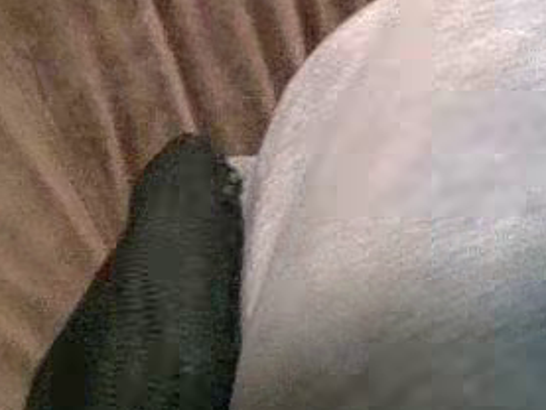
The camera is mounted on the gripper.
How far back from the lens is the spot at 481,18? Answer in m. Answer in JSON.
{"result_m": 0.068}
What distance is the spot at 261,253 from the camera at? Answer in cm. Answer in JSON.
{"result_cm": 7.1}
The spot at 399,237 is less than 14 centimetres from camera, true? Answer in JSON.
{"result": true}
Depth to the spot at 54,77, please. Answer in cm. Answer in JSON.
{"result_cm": 49.4}
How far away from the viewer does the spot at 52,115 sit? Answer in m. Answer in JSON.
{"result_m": 0.497}
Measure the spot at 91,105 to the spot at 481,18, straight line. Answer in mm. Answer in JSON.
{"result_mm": 466}
